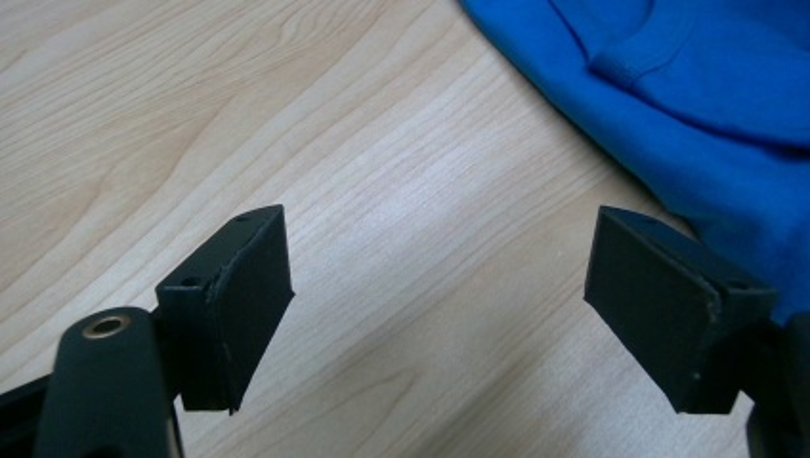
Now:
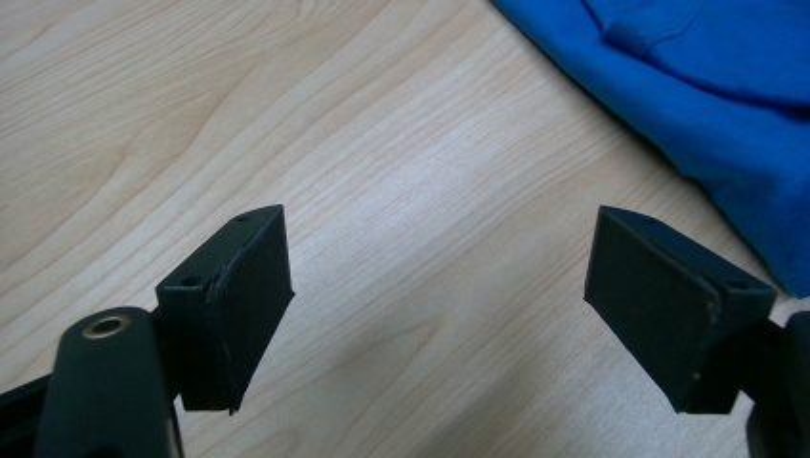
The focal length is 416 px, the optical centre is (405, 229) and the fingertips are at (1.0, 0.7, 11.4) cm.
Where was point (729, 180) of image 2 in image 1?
[716, 221]
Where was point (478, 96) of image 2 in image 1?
[462, 126]
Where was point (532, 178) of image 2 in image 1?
[516, 214]
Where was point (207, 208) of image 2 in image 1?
[183, 248]
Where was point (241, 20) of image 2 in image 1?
[221, 45]
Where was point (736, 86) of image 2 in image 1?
[722, 122]
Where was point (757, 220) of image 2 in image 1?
[745, 263]
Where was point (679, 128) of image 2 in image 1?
[665, 166]
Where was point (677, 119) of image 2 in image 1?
[662, 156]
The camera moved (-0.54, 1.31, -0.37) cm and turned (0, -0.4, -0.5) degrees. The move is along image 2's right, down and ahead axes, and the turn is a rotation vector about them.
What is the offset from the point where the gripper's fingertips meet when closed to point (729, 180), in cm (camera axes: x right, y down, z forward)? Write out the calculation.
Same point in image 1: (716, 221)
Lens distortion: small
Corrected for the turn = (716, 221) rotated by (0, 0.4, 0.5) degrees = (721, 224)
Disparity in y = 224 - 180 = 44 px
Pixels from centre = 224 - 229 = -5 px
Depth = (focal length * move down - pixels from centre * move ahead) / disparity = (416 * 1.31 - (-5) * (-0.37)) / 44 = (544.96 - 1.85) / 44 = 543.11 / 44 = 12.3 cm
Right of the camera = (x - centre x) * depth / focal length = (729 - 405) * 12.3 / 416 = 9.6 cm
Down from the camera = (y - centre y) * depth / focal length = (180 - 229) * 12.3 / 416 = -1.4 cm
Offset = (right, down, depth) - fingertips = (9.6, -1.4, 12.3) - (1.0, 0.7, 11.4) = (8.6, -2.1, 0.9) cm
Between the fingers? no
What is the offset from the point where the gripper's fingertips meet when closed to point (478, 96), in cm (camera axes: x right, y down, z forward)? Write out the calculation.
Same point in image 1: (462, 126)
Lens distortion: small
Corrected for the turn = (462, 126) rotated by (0, 0.4, 0.5) degrees = (466, 126)
Disparity in y = 126 - 96 = 30 px
Pixels from centre = 126 - 229 = -103 px
Depth = (focal length * move down - pixels from centre * move ahead) / disparity = (416 * 1.31 - (-103) * (-0.37)) / 30 = (544.96 - 38.11) / 30 = 506.85 / 30 = 16.9 cm
Right of the camera = (x - centre x) * depth / focal length = (478 - 405) * 16.9 / 416 = 3.0 cm
Down from the camera = (y - centre y) * depth / focal length = (96 - 229) * 16.9 / 416 = -5.4 cm
Offset = (right, down, depth) - fingertips = (3.0, -5.4, 16.9) - (1.0, 0.7, 11.4) = (2.0, -6.1, 5.5) cm
Between the fingers? no
